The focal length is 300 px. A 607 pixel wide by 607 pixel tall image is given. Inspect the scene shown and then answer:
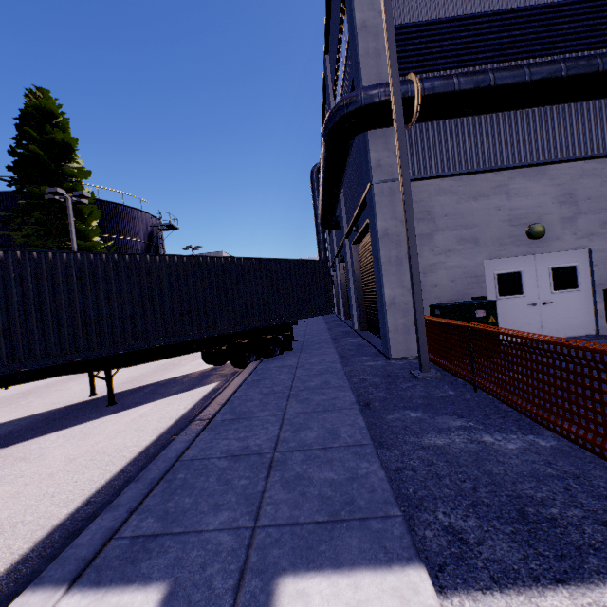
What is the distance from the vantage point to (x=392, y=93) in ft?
22.4

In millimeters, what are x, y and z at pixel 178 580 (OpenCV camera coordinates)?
(-877, 1951, 2135)

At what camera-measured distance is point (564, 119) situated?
8.59 m

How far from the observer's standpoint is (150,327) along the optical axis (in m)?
7.86

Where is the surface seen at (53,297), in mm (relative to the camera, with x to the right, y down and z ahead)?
(-5317, -131, 6457)

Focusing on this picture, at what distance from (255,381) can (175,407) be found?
1873 millimetres

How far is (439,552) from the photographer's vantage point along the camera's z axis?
2.30m

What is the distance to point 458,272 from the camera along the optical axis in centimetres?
878

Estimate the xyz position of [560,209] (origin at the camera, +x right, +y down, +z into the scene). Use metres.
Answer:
(7.30, -2.69, 8.64)

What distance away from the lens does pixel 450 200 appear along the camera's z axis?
8.76 m

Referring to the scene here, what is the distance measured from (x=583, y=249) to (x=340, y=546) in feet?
35.0

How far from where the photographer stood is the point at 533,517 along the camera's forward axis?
254cm

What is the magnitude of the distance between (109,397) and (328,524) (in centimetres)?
669

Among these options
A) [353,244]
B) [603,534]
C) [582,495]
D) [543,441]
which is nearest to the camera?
[603,534]

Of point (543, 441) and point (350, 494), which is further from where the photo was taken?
point (543, 441)

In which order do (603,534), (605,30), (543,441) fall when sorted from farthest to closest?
(605,30)
(543,441)
(603,534)

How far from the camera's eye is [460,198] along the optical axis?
8742 mm

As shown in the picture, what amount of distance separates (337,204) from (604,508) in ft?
45.0

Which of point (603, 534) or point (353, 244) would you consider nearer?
point (603, 534)

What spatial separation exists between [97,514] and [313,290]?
33.2 feet

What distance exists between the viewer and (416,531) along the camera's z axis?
2520 millimetres

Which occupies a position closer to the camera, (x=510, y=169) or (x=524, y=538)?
(x=524, y=538)

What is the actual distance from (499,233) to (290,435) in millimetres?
8282
